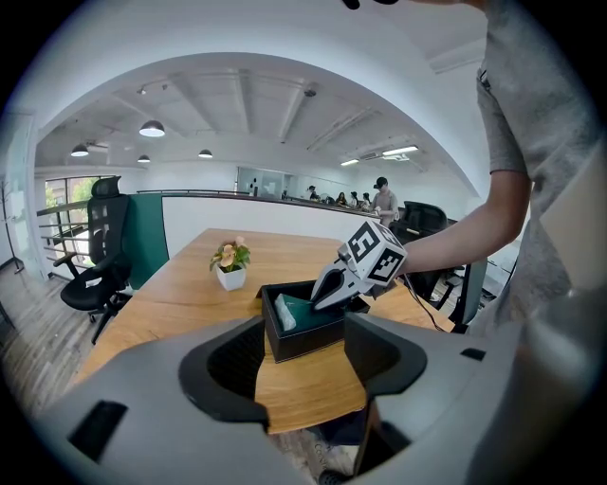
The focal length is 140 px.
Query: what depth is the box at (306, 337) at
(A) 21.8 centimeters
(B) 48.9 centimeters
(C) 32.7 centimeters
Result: A
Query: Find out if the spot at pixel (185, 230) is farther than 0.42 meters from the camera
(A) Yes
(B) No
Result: A
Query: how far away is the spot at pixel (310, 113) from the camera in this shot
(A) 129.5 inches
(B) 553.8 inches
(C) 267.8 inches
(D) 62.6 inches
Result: A
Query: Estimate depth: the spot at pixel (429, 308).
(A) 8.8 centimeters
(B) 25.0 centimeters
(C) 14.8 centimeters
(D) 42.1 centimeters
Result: D
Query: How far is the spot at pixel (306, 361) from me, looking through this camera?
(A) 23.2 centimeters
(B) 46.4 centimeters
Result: A
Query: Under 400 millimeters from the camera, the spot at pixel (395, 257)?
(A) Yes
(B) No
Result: A
